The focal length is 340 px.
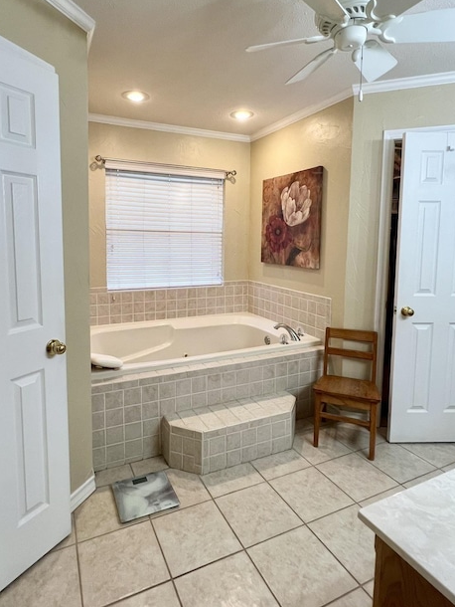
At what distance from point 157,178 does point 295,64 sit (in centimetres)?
168

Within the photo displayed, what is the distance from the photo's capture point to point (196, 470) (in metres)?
2.14

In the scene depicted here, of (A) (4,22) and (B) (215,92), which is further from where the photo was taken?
(B) (215,92)

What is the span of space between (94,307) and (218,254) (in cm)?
138

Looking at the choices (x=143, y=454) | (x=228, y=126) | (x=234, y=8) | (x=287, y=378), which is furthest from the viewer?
(x=228, y=126)

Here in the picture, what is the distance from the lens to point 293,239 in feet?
10.1

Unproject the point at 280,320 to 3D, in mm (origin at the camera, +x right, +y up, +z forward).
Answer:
(511, -147, 3378)

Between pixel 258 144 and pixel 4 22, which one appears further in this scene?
pixel 258 144

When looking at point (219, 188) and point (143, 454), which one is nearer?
point (143, 454)

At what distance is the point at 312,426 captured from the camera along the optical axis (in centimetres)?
275

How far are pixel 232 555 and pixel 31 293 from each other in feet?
4.71

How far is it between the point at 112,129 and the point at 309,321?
2.48 m

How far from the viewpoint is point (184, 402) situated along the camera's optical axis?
232 cm

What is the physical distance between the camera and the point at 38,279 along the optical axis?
4.43 ft

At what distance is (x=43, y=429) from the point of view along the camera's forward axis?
148cm

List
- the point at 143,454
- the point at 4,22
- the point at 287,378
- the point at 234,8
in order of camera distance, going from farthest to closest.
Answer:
the point at 287,378 > the point at 143,454 > the point at 234,8 > the point at 4,22

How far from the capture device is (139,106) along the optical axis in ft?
8.63

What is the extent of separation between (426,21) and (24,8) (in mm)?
1630

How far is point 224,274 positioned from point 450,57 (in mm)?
2519

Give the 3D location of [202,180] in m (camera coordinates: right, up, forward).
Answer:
(-0.27, 1.30, 3.42)

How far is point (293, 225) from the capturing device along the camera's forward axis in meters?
3.06

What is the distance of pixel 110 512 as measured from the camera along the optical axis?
183 centimetres

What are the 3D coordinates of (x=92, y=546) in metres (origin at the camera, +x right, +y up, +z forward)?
(-0.62, -1.09, 1.64)
